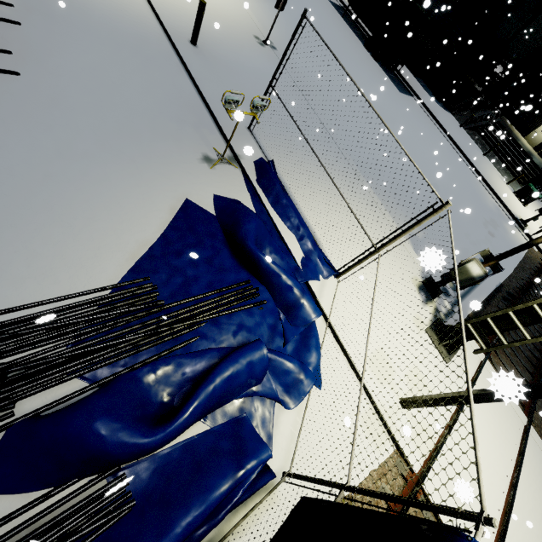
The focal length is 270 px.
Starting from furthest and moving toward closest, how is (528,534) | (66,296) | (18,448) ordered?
(528,534) → (66,296) → (18,448)

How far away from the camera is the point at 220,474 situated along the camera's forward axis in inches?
148

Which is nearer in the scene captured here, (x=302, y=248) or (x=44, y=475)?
(x=44, y=475)

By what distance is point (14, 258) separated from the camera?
13.5ft

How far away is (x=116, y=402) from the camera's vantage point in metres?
3.51

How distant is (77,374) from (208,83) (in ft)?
28.1

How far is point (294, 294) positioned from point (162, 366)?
2.87 m

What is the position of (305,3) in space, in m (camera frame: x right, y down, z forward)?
(2.39, -18.38, 18.85)

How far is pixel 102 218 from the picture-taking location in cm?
502

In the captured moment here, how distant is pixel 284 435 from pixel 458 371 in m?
6.01

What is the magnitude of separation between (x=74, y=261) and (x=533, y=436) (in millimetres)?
12691

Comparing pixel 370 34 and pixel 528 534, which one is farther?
pixel 370 34

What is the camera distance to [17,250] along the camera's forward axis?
13.7 ft

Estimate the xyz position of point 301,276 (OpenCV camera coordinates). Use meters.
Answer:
(0.74, 0.14, 6.60)

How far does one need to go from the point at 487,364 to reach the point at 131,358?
10.2 m

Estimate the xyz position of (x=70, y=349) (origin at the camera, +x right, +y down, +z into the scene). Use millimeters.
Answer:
(-2792, 1101, 3803)

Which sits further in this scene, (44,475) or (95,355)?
(95,355)

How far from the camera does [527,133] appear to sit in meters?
30.4

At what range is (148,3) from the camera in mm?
9106

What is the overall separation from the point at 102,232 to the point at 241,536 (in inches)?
208

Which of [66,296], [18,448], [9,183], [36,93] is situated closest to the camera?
[18,448]

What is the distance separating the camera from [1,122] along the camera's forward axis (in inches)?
195

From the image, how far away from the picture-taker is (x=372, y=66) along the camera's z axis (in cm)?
1997
